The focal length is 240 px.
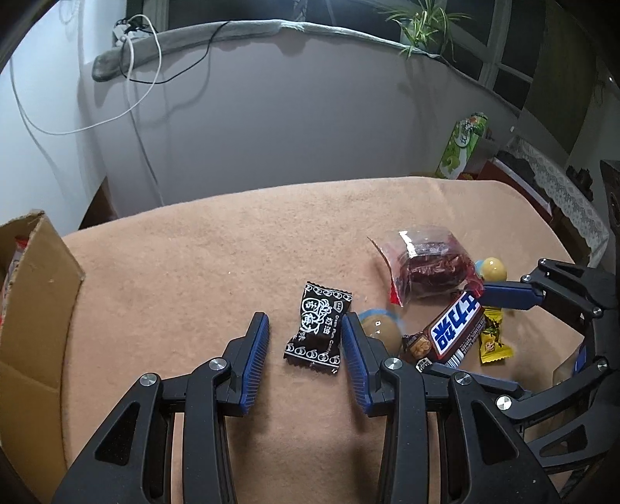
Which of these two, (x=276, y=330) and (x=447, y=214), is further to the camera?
(x=447, y=214)

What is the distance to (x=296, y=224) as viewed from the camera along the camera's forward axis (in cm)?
17.8

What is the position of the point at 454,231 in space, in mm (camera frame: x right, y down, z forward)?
(145, -25, 198)

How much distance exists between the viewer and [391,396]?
6.5cm

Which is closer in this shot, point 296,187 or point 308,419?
point 308,419

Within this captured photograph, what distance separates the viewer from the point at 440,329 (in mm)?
112

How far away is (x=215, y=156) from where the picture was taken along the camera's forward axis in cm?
52.9

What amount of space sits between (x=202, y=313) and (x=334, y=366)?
0.08 meters

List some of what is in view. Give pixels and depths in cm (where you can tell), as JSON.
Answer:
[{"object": "tan tablecloth", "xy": [194, 252], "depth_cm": 15.0}, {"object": "black candy packet", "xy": [316, 330], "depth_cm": 11.9}, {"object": "green carton", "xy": [463, 144], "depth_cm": 63.0}, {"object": "open cardboard box", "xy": [35, 295]}, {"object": "bar", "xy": [457, 326], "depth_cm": 11.4}]

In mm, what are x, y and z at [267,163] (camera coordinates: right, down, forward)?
(-100, -247, 593)

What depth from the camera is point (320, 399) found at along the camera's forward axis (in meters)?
0.10

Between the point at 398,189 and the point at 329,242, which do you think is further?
the point at 398,189

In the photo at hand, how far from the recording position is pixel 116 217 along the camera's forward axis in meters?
0.53

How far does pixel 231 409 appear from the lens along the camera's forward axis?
6.4 centimetres

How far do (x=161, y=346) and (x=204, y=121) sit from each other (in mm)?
524

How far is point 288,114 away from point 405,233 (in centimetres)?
49.7

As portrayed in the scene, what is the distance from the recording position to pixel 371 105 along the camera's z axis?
0.53 m

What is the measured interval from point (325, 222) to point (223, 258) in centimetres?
8.1
